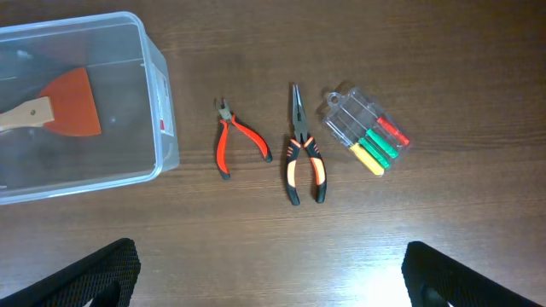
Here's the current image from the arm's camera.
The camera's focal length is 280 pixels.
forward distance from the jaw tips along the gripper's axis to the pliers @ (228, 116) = 30.2 cm
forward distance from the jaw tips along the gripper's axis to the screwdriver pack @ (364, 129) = 29.9 cm
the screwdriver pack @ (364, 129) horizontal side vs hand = Right
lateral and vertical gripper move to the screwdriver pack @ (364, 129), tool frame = Right 13.1 cm; down 6.1 cm
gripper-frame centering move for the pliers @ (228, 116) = Left 6.1 cm; down 4.4 cm
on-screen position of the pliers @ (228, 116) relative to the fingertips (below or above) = Above
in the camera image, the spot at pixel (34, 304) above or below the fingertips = Below
